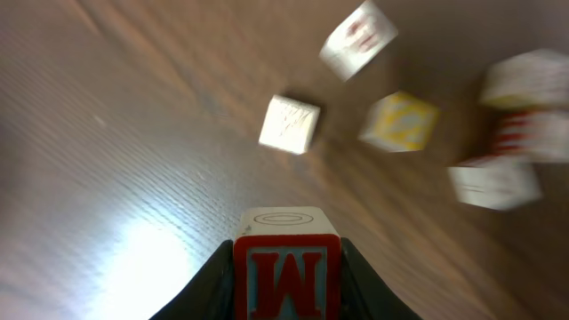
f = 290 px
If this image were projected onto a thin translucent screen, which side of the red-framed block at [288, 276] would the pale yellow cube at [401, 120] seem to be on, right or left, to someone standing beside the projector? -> right
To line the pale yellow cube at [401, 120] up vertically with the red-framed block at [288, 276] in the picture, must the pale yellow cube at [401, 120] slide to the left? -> yes
